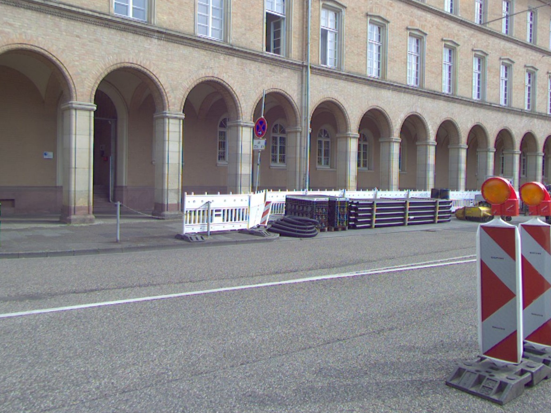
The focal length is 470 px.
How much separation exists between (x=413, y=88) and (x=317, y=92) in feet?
22.3

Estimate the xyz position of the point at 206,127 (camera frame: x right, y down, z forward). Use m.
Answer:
(-3.00, -3.30, 19.73)

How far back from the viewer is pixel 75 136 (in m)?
12.9

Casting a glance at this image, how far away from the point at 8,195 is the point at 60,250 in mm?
7241

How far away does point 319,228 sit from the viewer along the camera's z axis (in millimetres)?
14657

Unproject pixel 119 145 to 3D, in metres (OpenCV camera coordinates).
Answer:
(-5.96, -2.21, 17.22)

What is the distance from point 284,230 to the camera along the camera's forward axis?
536 inches

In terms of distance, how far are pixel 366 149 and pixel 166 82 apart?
15.1m

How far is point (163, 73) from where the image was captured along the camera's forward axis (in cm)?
1472

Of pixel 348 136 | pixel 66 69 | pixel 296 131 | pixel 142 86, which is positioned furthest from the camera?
pixel 348 136

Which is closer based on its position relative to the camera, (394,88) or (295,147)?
(295,147)

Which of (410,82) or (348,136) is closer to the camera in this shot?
(348,136)

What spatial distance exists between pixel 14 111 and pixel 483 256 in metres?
15.1

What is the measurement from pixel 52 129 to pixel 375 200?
37.7ft

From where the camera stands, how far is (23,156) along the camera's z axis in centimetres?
1484

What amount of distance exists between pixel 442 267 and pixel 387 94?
15621mm

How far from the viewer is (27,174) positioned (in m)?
15.0

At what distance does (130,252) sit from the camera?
9.05m

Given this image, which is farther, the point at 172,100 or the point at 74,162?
the point at 172,100

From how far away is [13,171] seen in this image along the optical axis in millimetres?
14648

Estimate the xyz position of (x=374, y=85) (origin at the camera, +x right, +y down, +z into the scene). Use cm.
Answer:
(463, -549, 2215)

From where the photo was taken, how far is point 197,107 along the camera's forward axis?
19.2 meters

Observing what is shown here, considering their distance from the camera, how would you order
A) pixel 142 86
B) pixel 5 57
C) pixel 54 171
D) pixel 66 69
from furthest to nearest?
1. pixel 142 86
2. pixel 54 171
3. pixel 5 57
4. pixel 66 69
